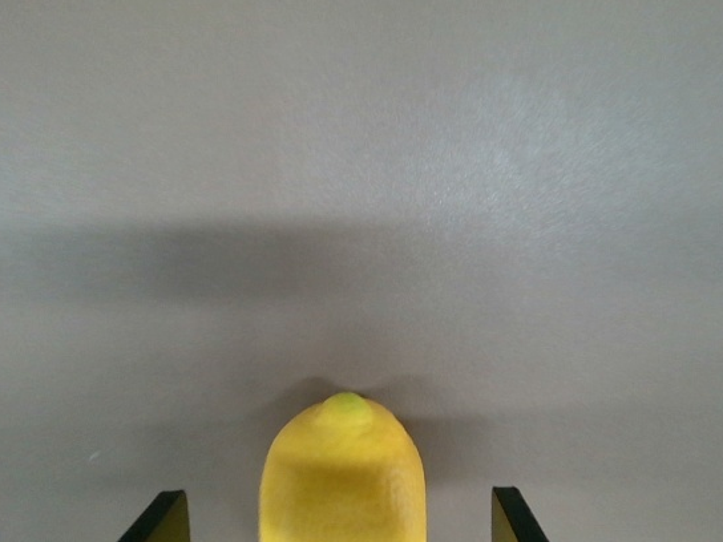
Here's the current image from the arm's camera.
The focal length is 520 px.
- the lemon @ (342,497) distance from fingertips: 0.1 in
